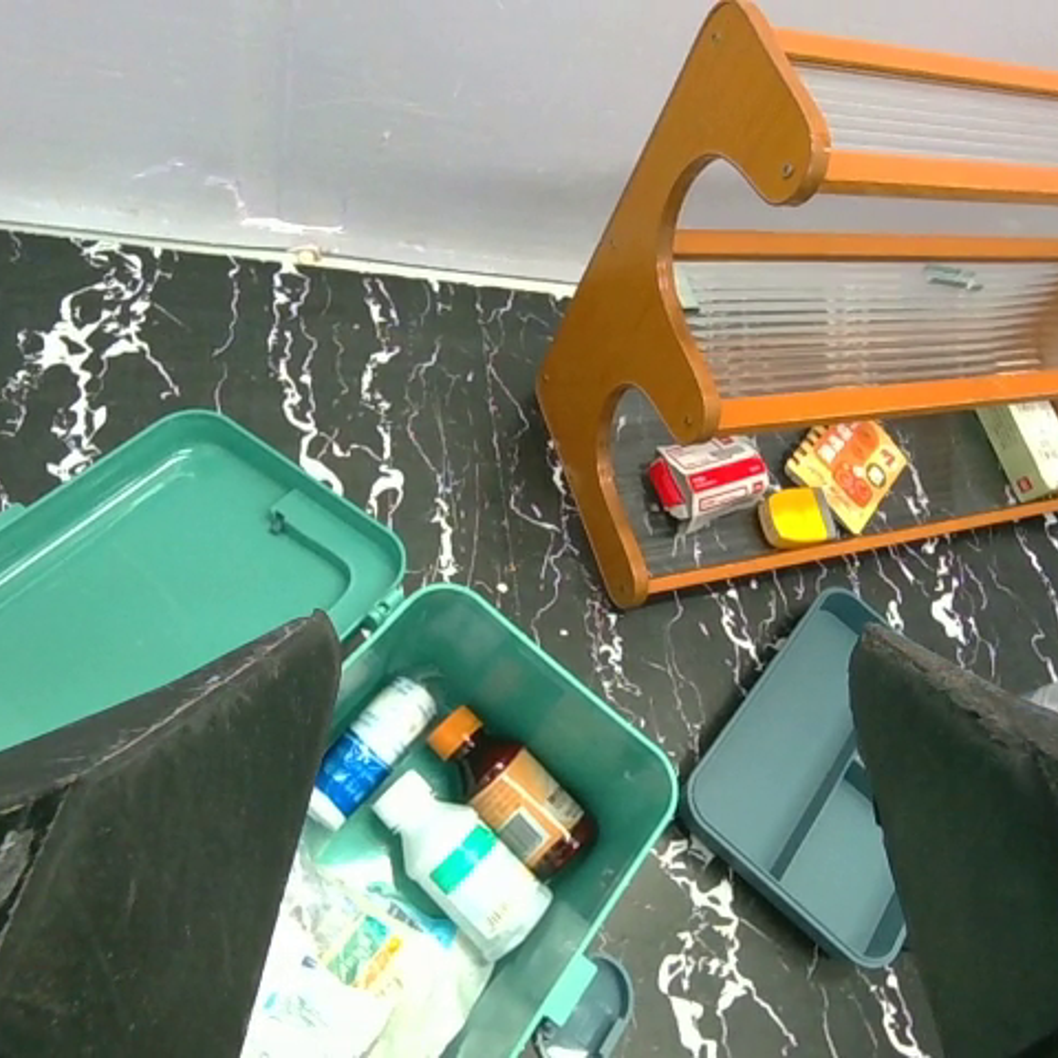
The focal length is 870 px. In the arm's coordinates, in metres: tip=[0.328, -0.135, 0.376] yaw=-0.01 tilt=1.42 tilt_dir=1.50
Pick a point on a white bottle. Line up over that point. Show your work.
White bottle: pixel (461, 865)
Spot straight below the gripper: (351, 888)
Offset right in the picture ≈ 0.053 m
Offset up in the picture ≈ 0.016 m
Picture right, in the arm's axes = (cos(yaw), sin(yaw)) = (cos(-0.01), sin(-0.01)) = (1.000, -0.010)
Picture up, in the arm's axes = (-sin(yaw), cos(yaw)) = (0.010, 1.000)
Move = offset right × picture right + offset up × picture up = 0.053 × (1.000, -0.010) + 0.016 × (0.010, 1.000) = (0.053, 0.015) m
Target = tip + move = (0.328, -0.135) + (0.053, 0.015) = (0.381, -0.120) m
Length of the move = √(0.053² + 0.015²) = 0.055 m
Lined up before moving (within 0.02 m)? 0.055 ≥ 0.02, so no
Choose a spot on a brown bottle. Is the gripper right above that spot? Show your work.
Brown bottle: pixel (538, 821)
Spot straight below the gripper: (351, 888)
Offset right in the picture ≈ 0.092 m
Offset up in the picture ≈ 0.040 m
Picture right, in the arm's axes = (cos(yaw), sin(yaw)) = (cos(-0.01), sin(-0.01)) = (1.000, -0.010)
Picture up, in the arm's axes = (-sin(yaw), cos(yaw)) = (0.010, 1.000)
Move = offset right × picture right + offset up × picture up = 0.092 × (1.000, -0.010) + 0.040 × (0.010, 1.000) = (0.092, 0.039) m
Target = tip + move = (0.328, -0.135) + (0.092, 0.039) = (0.420, -0.096) m
Length of the move = √(0.092² + 0.039²) = 0.100 m
Lined up (within 0.02 m)? 0.100 ≥ 0.02, so no
